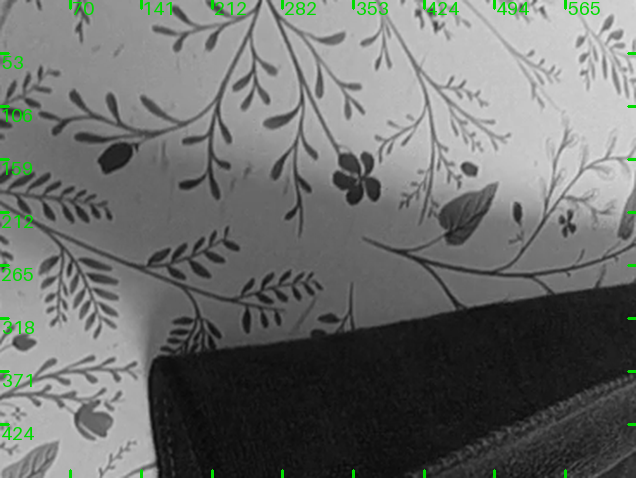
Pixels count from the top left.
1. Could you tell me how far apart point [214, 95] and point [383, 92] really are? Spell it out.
Six centimetres
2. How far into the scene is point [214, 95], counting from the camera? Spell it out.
Seventeen centimetres
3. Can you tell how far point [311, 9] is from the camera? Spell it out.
Nineteen centimetres
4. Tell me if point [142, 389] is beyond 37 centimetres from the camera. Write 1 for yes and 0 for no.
0
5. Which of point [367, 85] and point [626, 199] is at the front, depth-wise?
Point [367, 85]
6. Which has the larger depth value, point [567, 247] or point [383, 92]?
Point [567, 247]
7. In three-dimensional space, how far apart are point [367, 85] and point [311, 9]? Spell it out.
Three centimetres
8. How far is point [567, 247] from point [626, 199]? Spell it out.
Five centimetres
